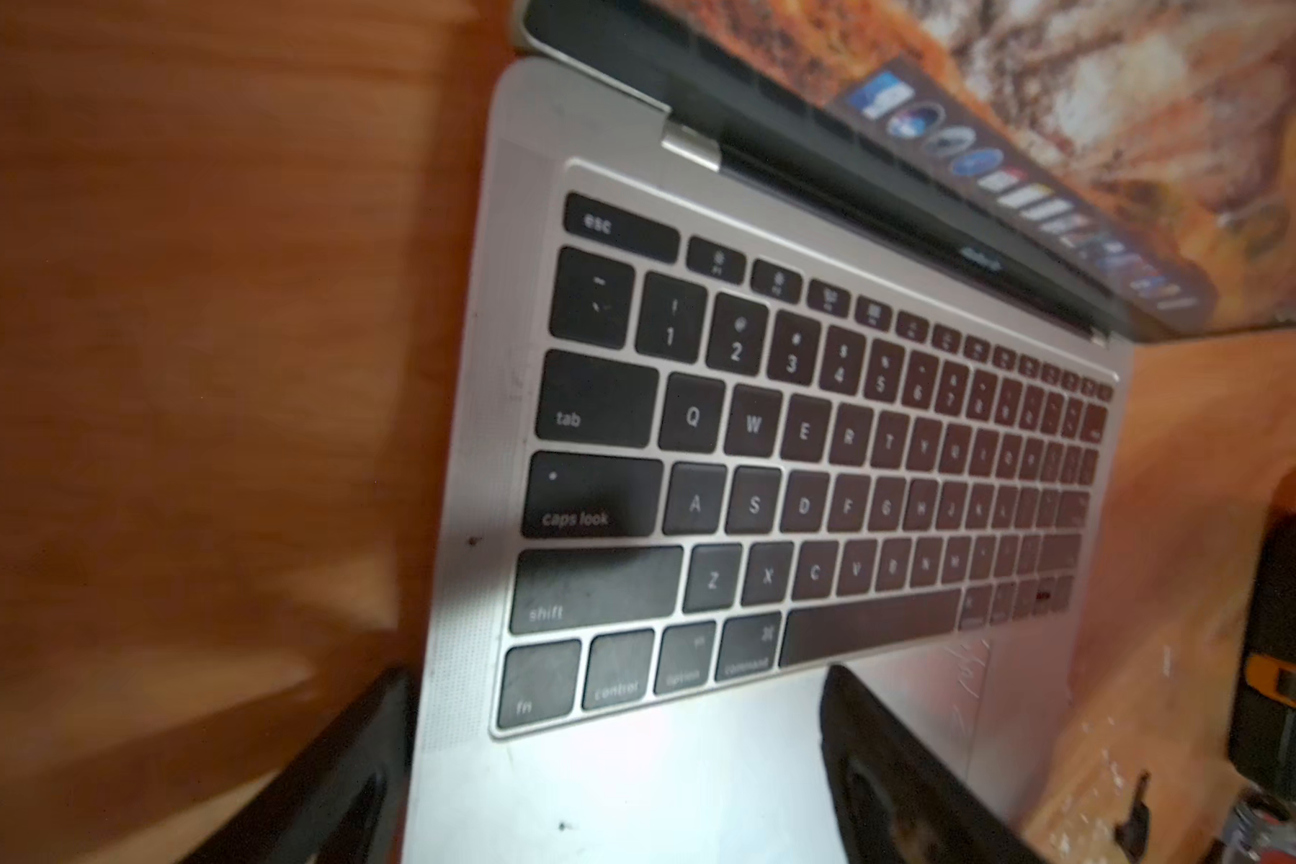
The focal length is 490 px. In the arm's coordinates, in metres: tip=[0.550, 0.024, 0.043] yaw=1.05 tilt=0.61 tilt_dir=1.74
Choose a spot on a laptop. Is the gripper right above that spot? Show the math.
Laptop: pixel (846, 228)
Spot straight below the gripper: (589, 662)
Gap right in the image ≈ 0.071 m
Gap up in the image ≈ 0.093 m
Image right, in the arm's axes = (cos(yaw), sin(yaw)) = (cos(1.05), sin(1.05)) = (0.498, 0.867)
Image up, in the arm's axes = (-sin(yaw), cos(yaw)) = (-0.867, 0.498)
Move = gap right · image right + gap up · image up = 0.071 · (0.498, 0.867) + 0.093 · (-0.867, 0.498) = (-0.045, 0.108) m
New position = tip + move = (0.550, 0.024) + (-0.045, 0.108) = (0.505, 0.132) m
Distance to move = √((-0.045)² + 0.108²) = 0.117 m
Lined up (within 0.02 m)? 0.117 ≥ 0.02, so no
